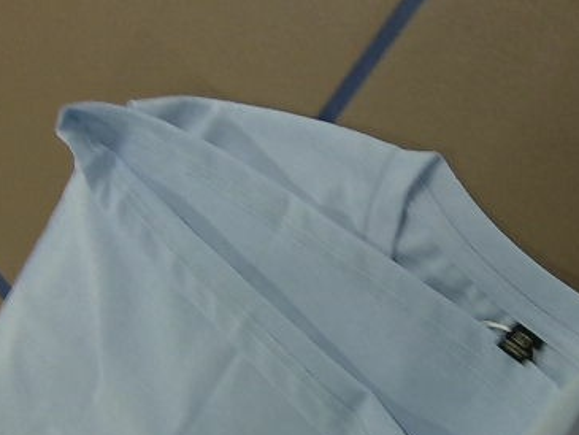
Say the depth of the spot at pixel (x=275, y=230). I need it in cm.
36.4 centimeters from the camera.

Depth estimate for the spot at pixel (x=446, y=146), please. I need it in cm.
Depth: 33.3 centimeters.

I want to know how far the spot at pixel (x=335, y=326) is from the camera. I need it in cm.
34.7 centimeters or so.

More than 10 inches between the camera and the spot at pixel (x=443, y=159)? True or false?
true

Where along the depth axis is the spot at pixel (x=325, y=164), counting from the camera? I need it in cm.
It's roughly 35.5 centimeters from the lens.

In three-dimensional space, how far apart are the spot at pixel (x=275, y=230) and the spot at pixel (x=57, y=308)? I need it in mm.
Approximately 151 millimeters.

